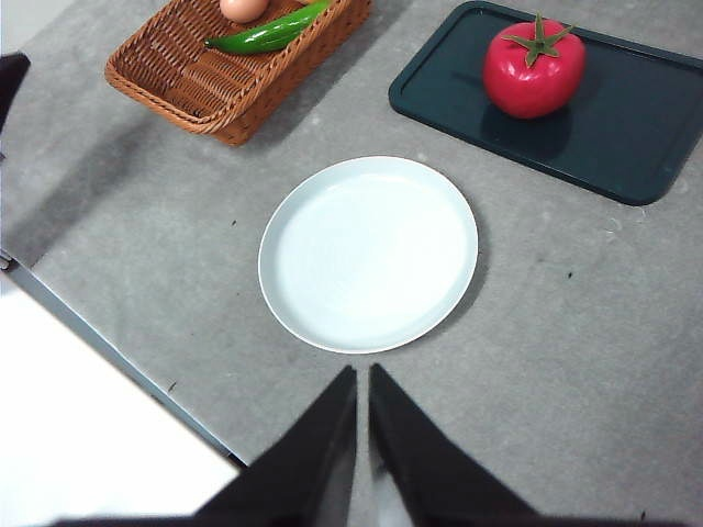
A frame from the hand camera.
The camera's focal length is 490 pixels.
Question: Determine whether the empty pale grey plate is narrower than 300 mm. Reply YES or NO.
Answer: YES

Question: depth of the dark flat tray
Give it in millimetres. Roughly is fine. Use a full sentence.
Answer: The range from the camera to the dark flat tray is 424 mm.

Question: Determine the distance from the dark flat tray located at column 648, row 122 to the tomato located at column 535, row 68. Give it in millimetres. Roughly is fine. Use a full sentence.
Answer: The distance of the dark flat tray from the tomato is about 114 mm.

Question: What is the Euclidean distance between the brown wicker basket located at column 236, row 66 and the empty pale grey plate located at column 368, row 253 in millimetres? Roughly is fine. Use a full sentence.
Answer: Measured in 3D, the distance from the brown wicker basket to the empty pale grey plate is 296 mm.

